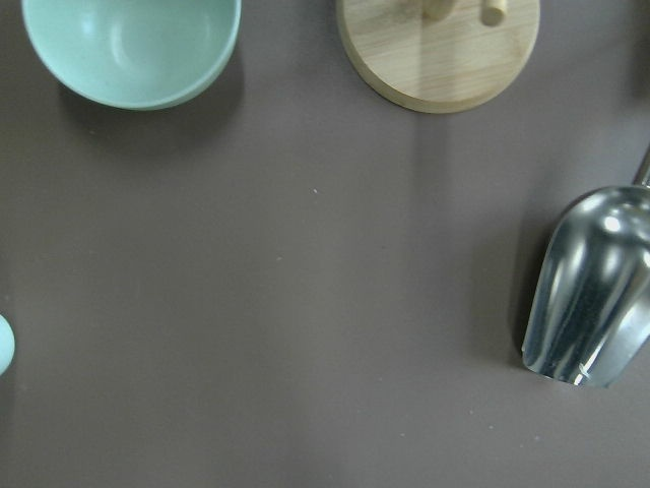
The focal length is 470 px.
The image puts point [280, 252] at a depth of 35 cm.
The distance from the camera to point [229, 423] is 35 cm.
Point [184, 258] lies at roughly 35 cm from the camera.
The scene depth at point [188, 434] is 35 cm.
